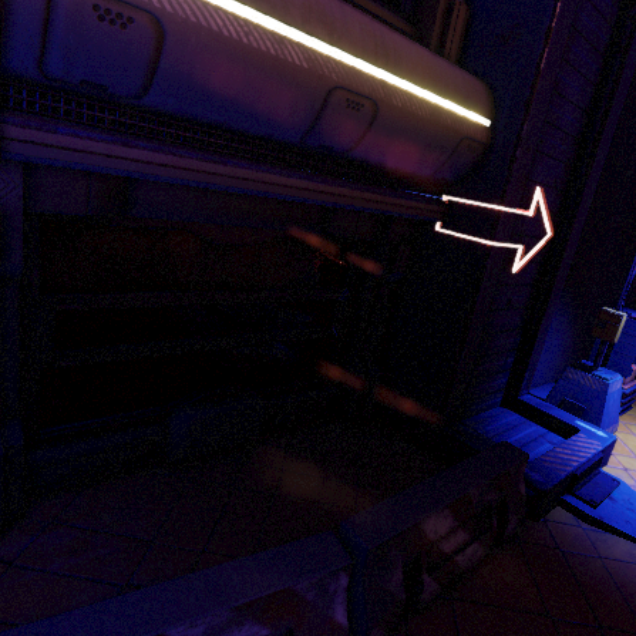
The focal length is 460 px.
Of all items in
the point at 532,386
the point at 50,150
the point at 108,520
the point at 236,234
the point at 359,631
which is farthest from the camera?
the point at 532,386

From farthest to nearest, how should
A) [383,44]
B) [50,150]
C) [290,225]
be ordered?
[290,225] → [383,44] → [50,150]

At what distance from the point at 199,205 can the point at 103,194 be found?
2.94ft

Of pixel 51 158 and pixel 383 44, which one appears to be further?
pixel 383 44

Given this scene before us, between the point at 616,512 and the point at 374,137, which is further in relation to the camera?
the point at 616,512

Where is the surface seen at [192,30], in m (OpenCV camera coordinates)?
(-0.77, -1.81, 2.91)

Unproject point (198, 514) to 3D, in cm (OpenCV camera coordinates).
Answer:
(-111, 187, 448)

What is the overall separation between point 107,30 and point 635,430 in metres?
9.42

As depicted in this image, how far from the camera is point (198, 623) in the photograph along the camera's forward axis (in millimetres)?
2573

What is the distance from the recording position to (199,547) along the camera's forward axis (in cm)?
412

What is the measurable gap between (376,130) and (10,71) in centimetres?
273

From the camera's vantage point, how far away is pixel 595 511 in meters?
5.20

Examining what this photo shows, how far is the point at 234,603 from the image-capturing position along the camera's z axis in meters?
2.67

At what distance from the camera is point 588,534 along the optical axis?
16.4 feet

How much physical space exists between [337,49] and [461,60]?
257 cm

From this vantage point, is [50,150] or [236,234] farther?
[236,234]

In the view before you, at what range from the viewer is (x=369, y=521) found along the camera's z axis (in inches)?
136

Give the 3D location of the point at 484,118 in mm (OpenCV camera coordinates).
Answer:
(1930, -2291, 5047)

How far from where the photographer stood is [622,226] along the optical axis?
888 cm

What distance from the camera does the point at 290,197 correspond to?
13.8 feet

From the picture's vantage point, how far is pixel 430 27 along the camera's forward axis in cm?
510

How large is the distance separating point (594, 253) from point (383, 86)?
6.56 meters

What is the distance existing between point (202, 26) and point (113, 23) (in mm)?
530
